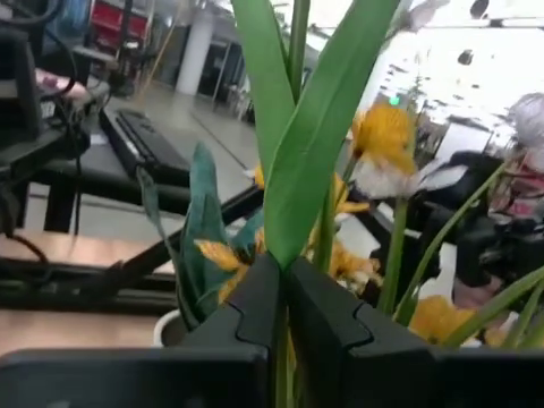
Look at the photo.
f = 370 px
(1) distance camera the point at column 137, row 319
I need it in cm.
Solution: 43.5
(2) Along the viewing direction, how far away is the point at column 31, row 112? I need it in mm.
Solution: 243
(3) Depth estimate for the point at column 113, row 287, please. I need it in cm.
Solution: 41.2
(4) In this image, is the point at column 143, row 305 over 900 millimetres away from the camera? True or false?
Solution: false
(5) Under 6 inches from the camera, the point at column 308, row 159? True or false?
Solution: true
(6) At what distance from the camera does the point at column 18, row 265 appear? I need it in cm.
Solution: 40.8
